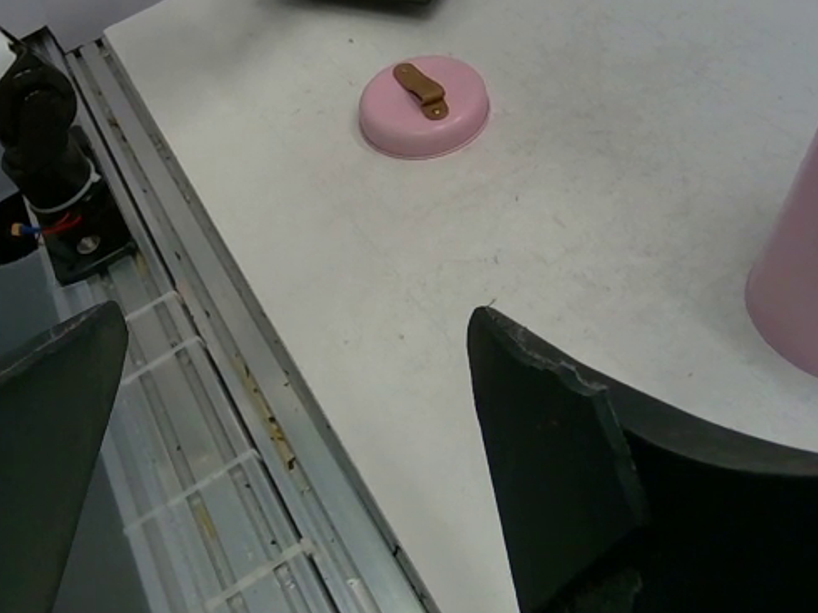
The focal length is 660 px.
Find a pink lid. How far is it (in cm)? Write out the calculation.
Position in the image: (406, 127)
Endpoints: (361, 107), (488, 107)
Span in the image = 488 - 361 = 127 px
Real span ≈ 10.4 cm
Depth = focal length * real span / span in the image = 660 * 10.4 / 127 = 54.0 cm
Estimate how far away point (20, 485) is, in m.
0.099
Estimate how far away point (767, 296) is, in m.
0.365
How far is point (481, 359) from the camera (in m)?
0.139
